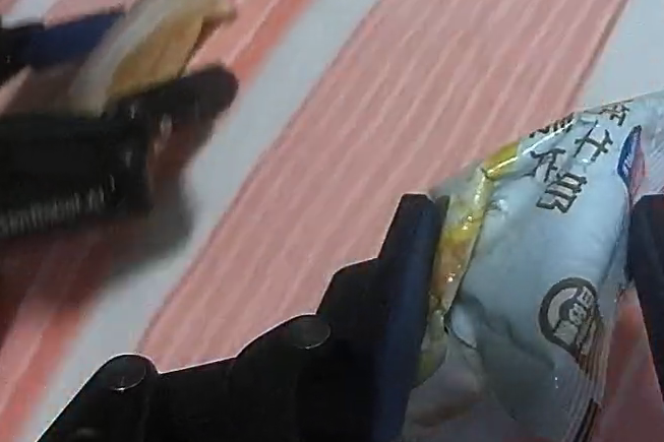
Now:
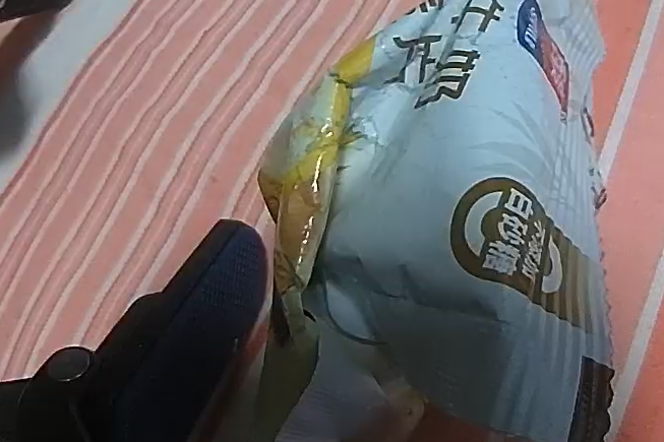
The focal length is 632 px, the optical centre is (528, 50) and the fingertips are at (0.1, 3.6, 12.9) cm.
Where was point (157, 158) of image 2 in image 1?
[319, 260]
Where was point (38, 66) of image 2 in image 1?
[199, 173]
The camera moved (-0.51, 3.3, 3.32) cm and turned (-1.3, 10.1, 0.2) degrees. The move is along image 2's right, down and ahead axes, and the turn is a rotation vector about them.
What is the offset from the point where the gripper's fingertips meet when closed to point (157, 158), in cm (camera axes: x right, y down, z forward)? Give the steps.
Match in image 1: (319, 260)
Lens distortion: too large to triangulate
Estimated depth ≈ 12.0 cm
Right of the camera ≈ -8.2 cm
Down from the camera ≈ 2.4 cm
Offset = (right, down, depth) - fingertips = (-8.2, 2.4, 12.0) - (0.1, 3.6, 12.9) = (-8.3, -1.2, -0.9) cm
Between the fingers? no
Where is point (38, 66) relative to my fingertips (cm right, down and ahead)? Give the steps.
Match in image 1: (199, 173)
Lens distortion: too large to triangulate
Estimated depth ≈ 13.6 cm
Right of the camera ≈ -13.6 cm
Down from the camera ≈ 0.5 cm
Offset = (right, down, depth) - fingertips = (-13.6, 0.5, 13.6) - (0.1, 3.6, 12.9) = (-13.7, -3.1, 0.7) cm
Between the fingers? no
